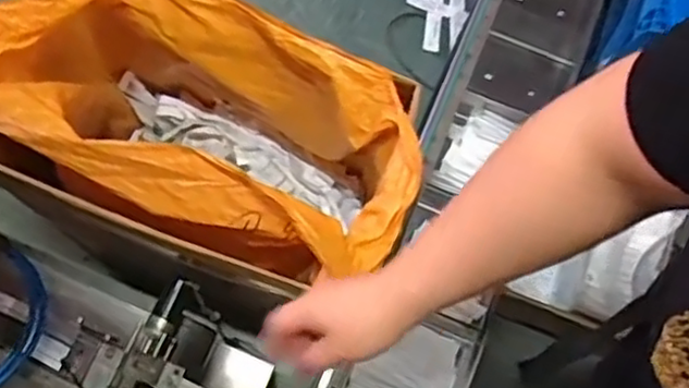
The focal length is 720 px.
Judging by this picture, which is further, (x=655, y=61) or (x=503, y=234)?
(x=503, y=234)

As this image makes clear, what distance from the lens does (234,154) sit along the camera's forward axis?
3.325 feet

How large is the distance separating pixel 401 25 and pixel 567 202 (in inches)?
44.66

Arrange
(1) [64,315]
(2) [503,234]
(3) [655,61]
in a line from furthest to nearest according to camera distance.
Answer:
1. (1) [64,315]
2. (2) [503,234]
3. (3) [655,61]

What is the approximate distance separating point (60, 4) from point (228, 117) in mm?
323

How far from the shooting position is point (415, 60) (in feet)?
4.849

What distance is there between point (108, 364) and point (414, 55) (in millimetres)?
924

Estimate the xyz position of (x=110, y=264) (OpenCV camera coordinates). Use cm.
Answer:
(-41.9, 12.6, 127.2)

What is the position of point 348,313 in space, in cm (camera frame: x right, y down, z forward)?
(0.3, 8.4, 51.3)

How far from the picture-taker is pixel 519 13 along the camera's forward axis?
1102mm

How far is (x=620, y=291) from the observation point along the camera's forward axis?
1.079 meters

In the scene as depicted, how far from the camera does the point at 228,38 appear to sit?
0.826 metres

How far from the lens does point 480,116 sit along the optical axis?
1.057 metres

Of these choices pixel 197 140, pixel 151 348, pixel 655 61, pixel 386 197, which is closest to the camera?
pixel 655 61

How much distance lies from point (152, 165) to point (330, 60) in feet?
0.775

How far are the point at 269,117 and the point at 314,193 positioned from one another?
0.526 feet

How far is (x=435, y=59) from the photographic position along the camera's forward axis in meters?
1.470

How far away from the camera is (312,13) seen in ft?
4.845

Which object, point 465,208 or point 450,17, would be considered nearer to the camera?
point 465,208

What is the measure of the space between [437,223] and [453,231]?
1.4 cm

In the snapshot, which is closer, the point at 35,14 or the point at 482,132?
the point at 35,14

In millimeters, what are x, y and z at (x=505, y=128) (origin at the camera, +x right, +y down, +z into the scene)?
(226, -93, 1025)

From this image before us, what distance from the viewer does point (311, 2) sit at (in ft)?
4.805
